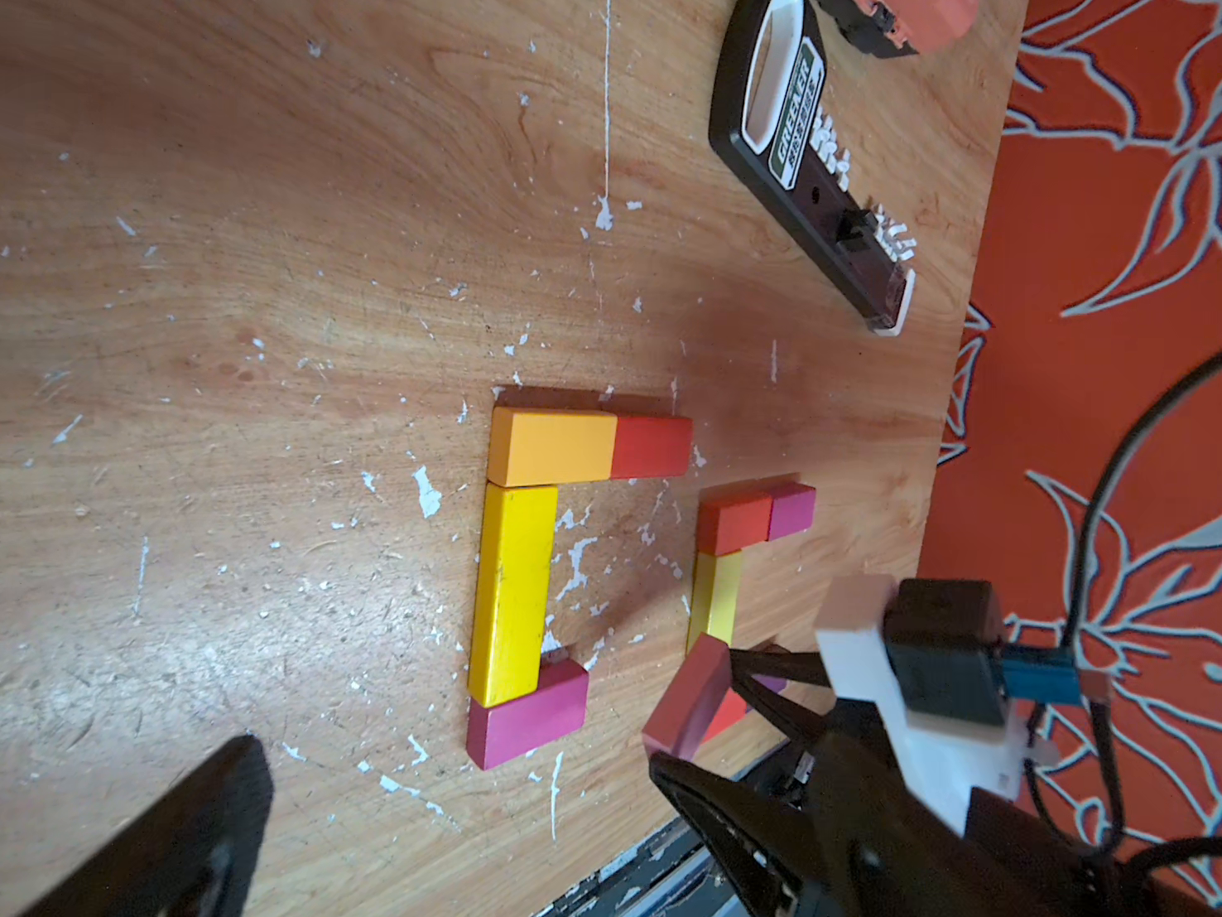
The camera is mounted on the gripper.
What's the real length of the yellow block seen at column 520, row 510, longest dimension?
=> Roughly 9.0 cm.
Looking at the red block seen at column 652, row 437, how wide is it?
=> Roughly 2.9 cm.
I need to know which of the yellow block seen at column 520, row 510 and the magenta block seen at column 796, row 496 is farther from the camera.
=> The magenta block.
